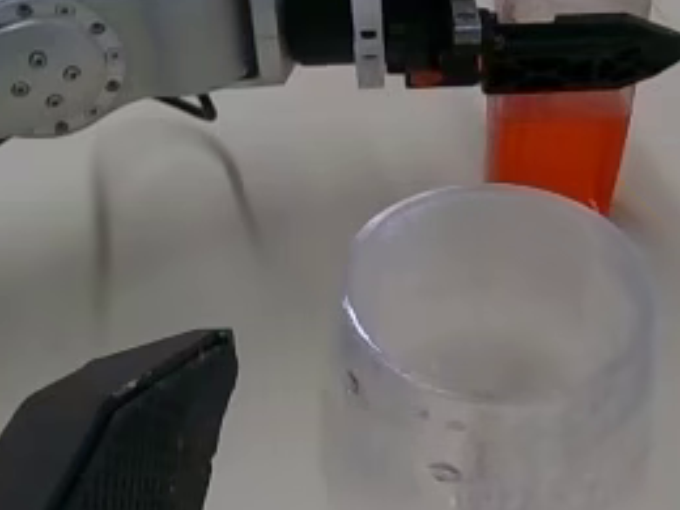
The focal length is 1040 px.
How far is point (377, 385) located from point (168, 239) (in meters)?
0.279

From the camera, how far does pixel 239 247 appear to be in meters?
0.445

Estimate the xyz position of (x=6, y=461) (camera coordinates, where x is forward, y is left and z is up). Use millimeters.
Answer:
(75, 23, -14)

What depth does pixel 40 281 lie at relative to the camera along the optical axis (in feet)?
1.427

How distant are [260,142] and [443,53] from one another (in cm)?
15.9

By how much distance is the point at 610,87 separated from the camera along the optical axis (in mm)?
354

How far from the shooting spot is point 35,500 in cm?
7.0

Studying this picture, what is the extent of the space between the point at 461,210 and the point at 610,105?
0.198m

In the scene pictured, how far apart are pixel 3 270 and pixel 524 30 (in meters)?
0.233

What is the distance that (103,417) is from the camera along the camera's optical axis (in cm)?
7.9

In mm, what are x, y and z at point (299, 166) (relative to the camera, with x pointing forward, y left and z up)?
(482, 17, 41)

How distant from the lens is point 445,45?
0.353 m

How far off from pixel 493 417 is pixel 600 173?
0.265 metres

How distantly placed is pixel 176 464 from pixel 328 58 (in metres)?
0.290

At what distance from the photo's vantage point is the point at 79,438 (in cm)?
7.6

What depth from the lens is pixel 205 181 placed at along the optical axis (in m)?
0.476

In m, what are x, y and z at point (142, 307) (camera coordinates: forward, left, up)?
(0.421, 0.076, -0.021)

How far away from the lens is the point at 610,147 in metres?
0.411
